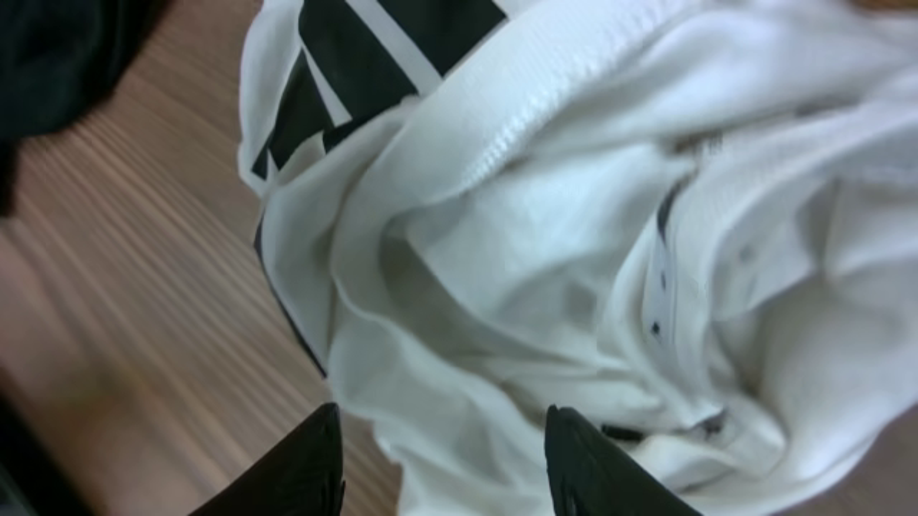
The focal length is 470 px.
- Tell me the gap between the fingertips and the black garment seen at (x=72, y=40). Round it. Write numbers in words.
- Thirty-one centimetres
